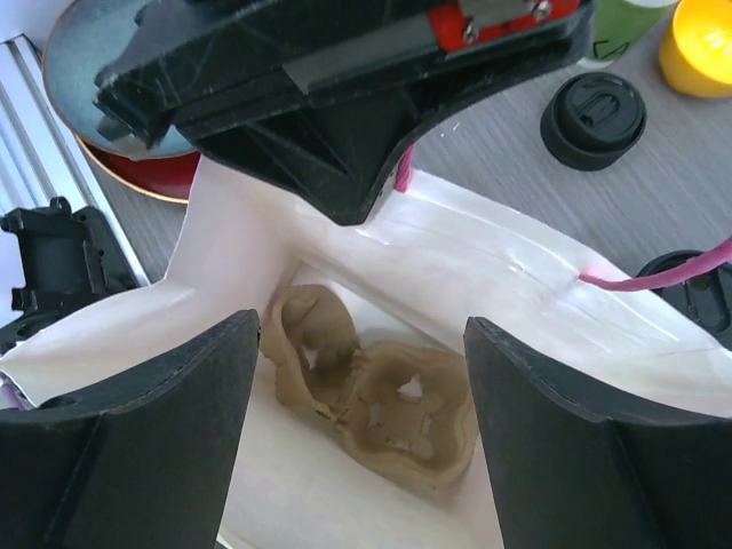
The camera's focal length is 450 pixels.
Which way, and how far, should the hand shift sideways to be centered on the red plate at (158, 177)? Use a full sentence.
Measured left/right from the fingertips, the red plate sits 19.6cm to the left.
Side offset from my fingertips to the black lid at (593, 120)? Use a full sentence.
The horizontal offset in the image from the tool tip to the black lid at (593, 120) is 21.0cm to the right.
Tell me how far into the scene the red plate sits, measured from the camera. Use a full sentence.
By my estimate, the red plate is 41.9cm from the camera.
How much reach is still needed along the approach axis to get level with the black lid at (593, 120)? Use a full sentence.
The forward offset of the black lid at (593, 120) from the gripper's fingertips along the gripper's axis is 29.3cm.
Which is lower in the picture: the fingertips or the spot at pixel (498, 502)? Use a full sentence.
The spot at pixel (498, 502) is lower in the picture.
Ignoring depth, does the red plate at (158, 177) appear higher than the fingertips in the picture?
Yes.
